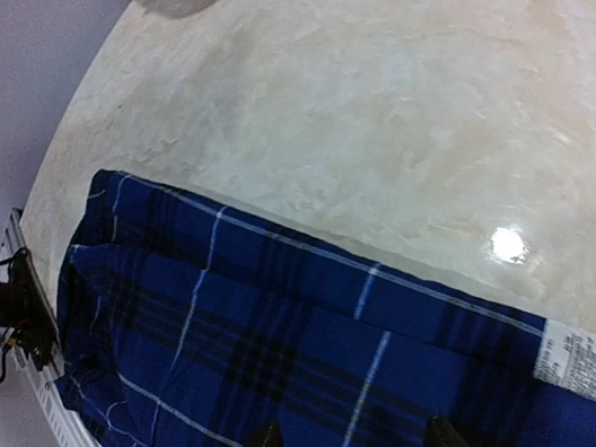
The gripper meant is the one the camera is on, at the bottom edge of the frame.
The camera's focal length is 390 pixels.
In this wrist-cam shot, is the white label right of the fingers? Yep
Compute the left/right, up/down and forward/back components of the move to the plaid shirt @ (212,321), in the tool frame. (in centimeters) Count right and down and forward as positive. -8.4, 5.2, 12.1
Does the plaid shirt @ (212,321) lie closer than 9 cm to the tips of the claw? Nope
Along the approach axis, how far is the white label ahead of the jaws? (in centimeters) 5.3
